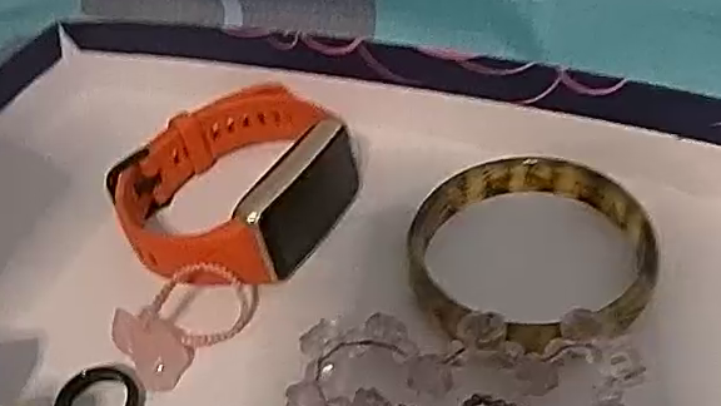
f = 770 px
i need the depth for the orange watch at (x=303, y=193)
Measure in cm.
It's 18.7 cm away.
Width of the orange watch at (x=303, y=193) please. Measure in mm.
About 63 mm.
